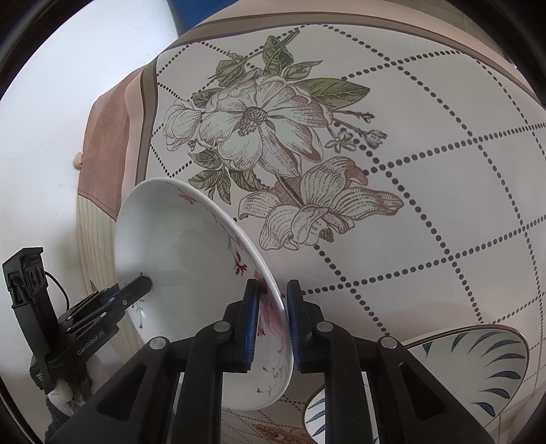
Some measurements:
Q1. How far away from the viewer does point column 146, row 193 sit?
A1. 148 mm, roughly.

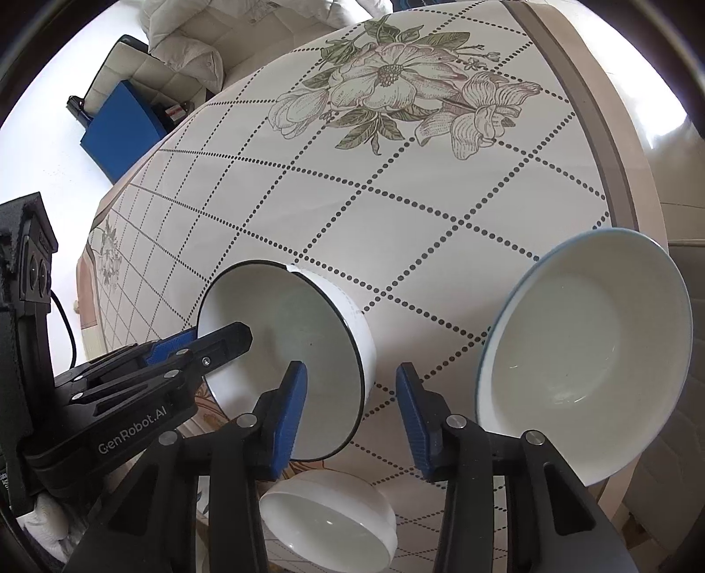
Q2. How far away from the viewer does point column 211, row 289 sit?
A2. 142 mm, roughly.

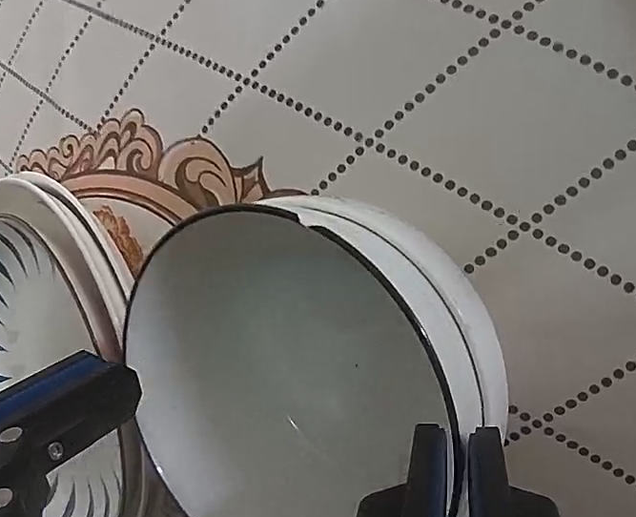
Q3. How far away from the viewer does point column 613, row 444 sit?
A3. 172 mm, roughly.

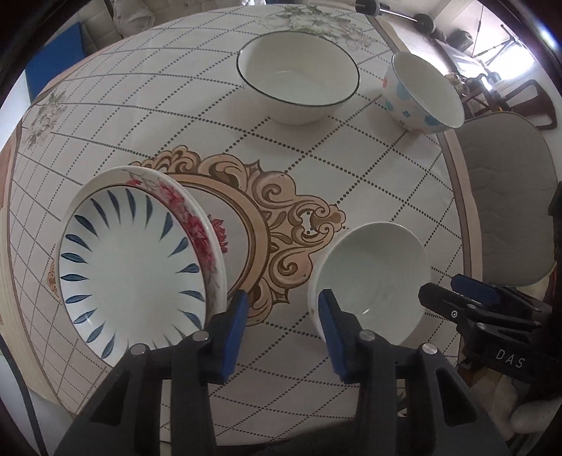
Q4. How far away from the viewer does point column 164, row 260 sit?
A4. 168 mm, roughly.

